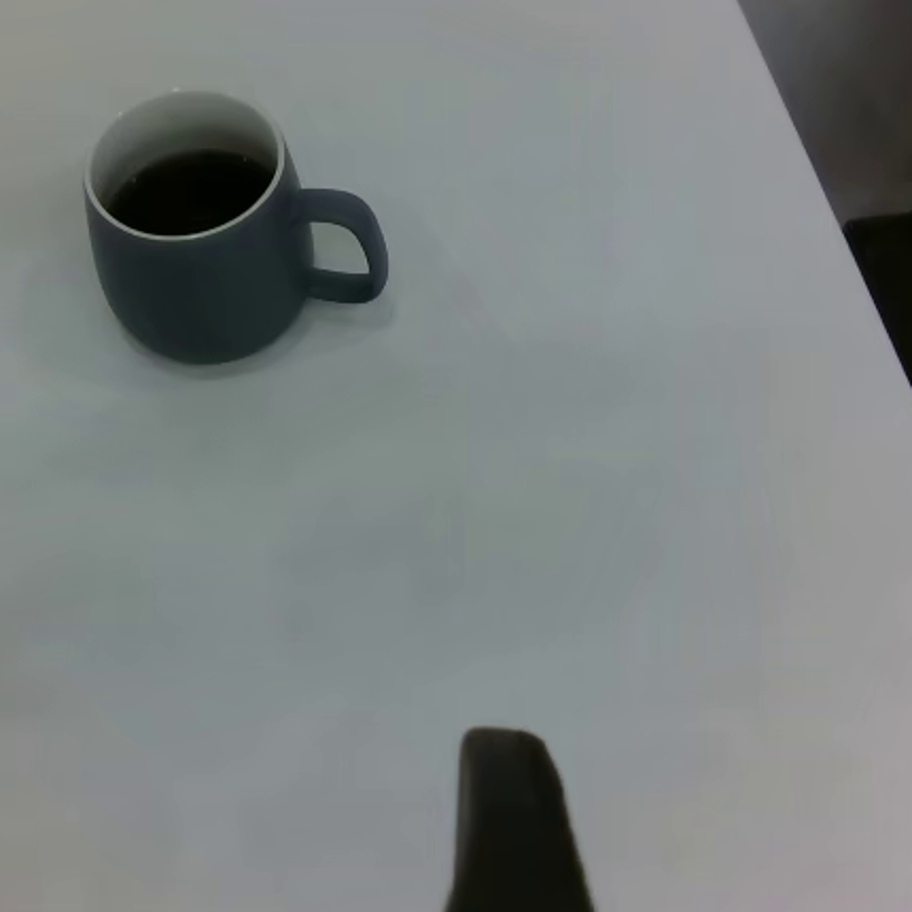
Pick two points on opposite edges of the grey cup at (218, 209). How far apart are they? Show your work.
True span ~ 11.3 cm
Edges: (167, 97), (277, 338)
Span in pixels = sqrt((277 - 167)**2 + (338 - 97)**2) = 265 px
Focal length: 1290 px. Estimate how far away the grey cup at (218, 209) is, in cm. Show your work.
Depth = focal length * true span / span in pixels = 1290 * 11.3 / 265 = 55.0 cm
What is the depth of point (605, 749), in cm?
47.4
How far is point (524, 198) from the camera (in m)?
0.605
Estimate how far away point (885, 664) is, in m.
0.485
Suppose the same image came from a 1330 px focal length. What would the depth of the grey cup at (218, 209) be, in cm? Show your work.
Depth = focal length * true span / span in pixels = 1330 * 11.3 / 265 = 56.7 cm
